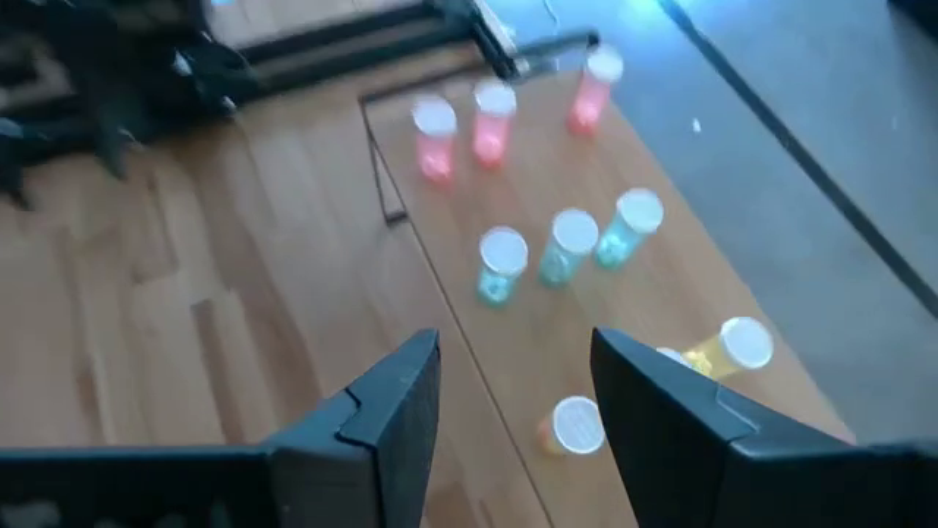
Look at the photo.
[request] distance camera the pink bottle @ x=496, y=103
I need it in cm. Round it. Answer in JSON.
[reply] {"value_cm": 31}
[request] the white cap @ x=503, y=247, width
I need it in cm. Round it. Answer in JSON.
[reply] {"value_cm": 3}
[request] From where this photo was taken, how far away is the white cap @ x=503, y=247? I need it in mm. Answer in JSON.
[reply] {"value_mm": 270}
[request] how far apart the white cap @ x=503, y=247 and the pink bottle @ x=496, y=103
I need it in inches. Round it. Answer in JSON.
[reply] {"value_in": 4}
